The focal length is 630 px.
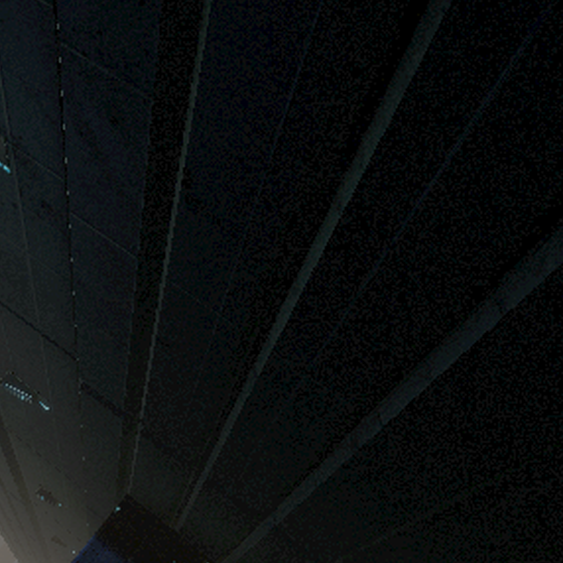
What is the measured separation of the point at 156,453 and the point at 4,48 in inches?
194

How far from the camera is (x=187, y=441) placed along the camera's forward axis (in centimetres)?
659

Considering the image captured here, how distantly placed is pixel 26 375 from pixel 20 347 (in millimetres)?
910

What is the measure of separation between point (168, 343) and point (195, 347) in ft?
1.15

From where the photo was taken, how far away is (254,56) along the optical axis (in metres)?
2.96

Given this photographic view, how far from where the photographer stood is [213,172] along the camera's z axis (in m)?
3.61

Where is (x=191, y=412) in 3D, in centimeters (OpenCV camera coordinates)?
(-91, 129, 602)

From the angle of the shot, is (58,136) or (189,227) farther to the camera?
(58,136)

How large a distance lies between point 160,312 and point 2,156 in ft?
6.28

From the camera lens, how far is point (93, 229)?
4.73 metres

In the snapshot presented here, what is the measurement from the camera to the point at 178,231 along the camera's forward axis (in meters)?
4.16

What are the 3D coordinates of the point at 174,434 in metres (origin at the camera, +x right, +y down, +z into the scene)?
(-1.20, 1.67, 6.66)

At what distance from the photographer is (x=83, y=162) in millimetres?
4211

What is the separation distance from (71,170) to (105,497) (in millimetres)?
7883

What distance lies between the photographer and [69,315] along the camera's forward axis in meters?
6.64

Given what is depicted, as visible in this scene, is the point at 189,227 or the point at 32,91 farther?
the point at 32,91

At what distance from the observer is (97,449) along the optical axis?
8.79 metres

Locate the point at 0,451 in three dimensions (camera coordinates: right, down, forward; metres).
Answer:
(-6.48, 3.92, 13.46)

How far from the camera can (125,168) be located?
13.2 feet

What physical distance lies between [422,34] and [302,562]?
20.2 ft
